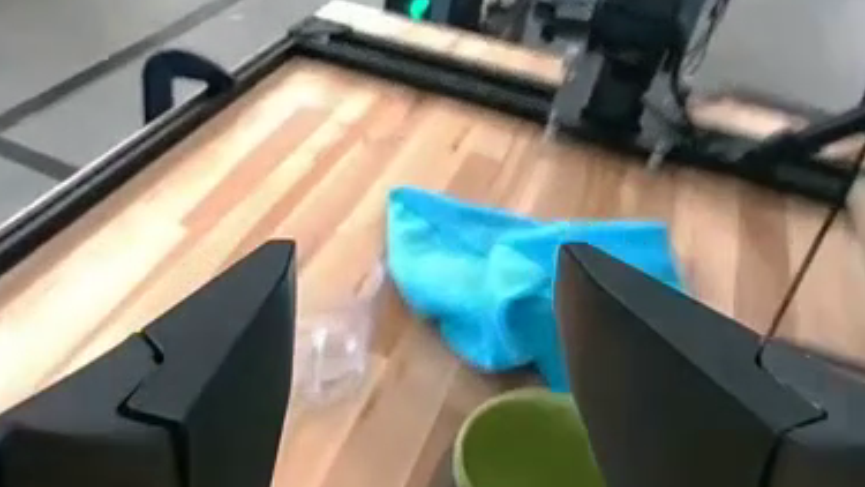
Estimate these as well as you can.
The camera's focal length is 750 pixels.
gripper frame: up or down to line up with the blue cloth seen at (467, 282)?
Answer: down
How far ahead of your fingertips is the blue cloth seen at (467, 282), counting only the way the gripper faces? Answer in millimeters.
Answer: 375 millimeters
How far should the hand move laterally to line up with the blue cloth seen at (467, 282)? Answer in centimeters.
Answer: 5.7 centimeters right
